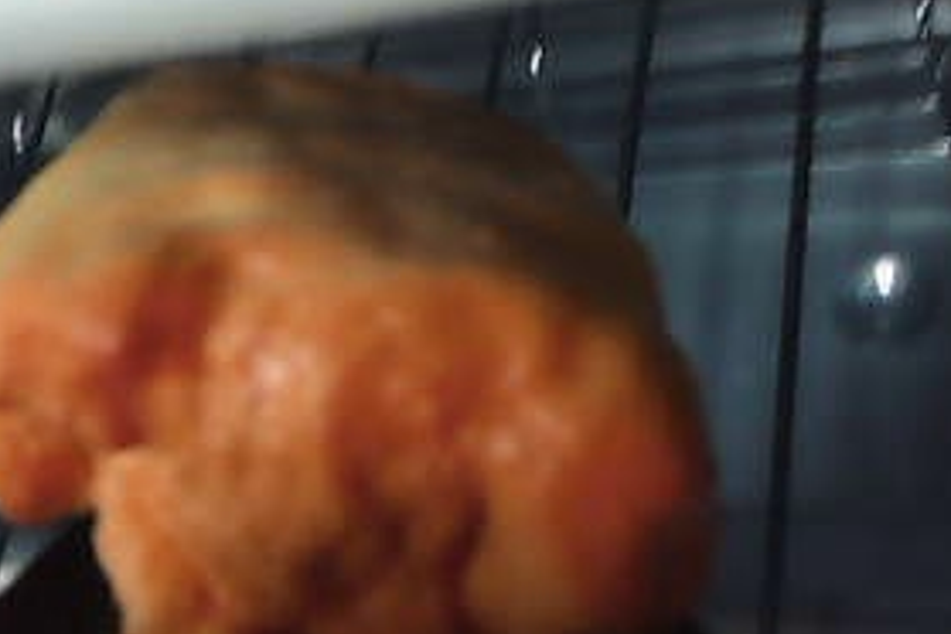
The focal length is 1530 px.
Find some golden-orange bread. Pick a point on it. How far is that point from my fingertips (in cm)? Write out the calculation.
Where the fingertips would meet: pixel (329, 480), depth: about 12.3 cm
Golden-orange bread: pixel (315, 328), depth: about 7.8 cm
Ahead = object depth - fingertip depth = 7.8 - 12.3 = -4.5 cm
Right of the fingertips: about -0.1 cm
Down from the fingertips: about -1.9 cm
Distance = sqrt(ahead^2 + right^2 + down^2) = sqrt((-4.5)^2 + (-0.1)^2 + (-1.9)^2) = 4.9 cm
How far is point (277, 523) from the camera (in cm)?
7.8
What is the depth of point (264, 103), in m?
0.096
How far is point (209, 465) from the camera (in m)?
0.079
